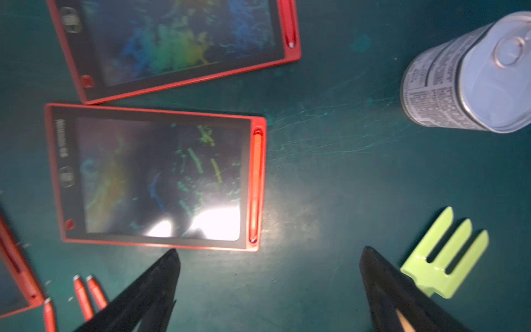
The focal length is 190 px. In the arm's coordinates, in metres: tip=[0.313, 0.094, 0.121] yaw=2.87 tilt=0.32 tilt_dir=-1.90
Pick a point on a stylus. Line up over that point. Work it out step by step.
Stylus: pixel (256, 183)
Going straight down, the gripper lands at: (264, 189)
Offset right in the image ≈ -0.009 m
Offset up in the image ≈ 0.006 m
Image right, in the arm's axes = (cos(yaw), sin(yaw)) = (cos(2.87), sin(2.87)) = (-0.963, 0.268)
Image up, in the arm's axes = (-sin(yaw), cos(yaw)) = (-0.268, -0.963)
Move = offset right × image right + offset up × image up = -0.009 × (-0.963, 0.268) + 0.006 × (-0.268, -0.963) = (0.007, -0.008) m
Goal = tip + move = (0.313, 0.094) + (0.007, -0.008) = (0.320, 0.086) m
Distance to move = √(0.007² + (-0.008)²) = 0.011 m
Lined up already (within 0.02 m)? 0.011 < 0.02, so yes
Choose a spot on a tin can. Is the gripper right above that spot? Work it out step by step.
Tin can: pixel (471, 75)
Going straight down, the gripper lands at: (264, 189)
Offset right in the image ≈ 0.148 m
Offset up in the image ≈ 0.098 m
Image right, in the arm's axes = (cos(yaw), sin(yaw)) = (cos(2.87), sin(2.87)) = (-0.963, 0.268)
Image up, in the arm's axes = (-sin(yaw), cos(yaw)) = (-0.268, -0.963)
Move = offset right × image right + offset up × image up = 0.148 × (-0.963, 0.268) + 0.098 × (-0.268, -0.963) = (-0.169, -0.055) m
Goal = tip + move = (0.313, 0.094) + (-0.169, -0.055) = (0.144, 0.039) m
Distance to move = √((-0.169)² + (-0.055)²) = 0.178 m
Lined up (within 0.02 m)? 0.178 ≥ 0.02, so no
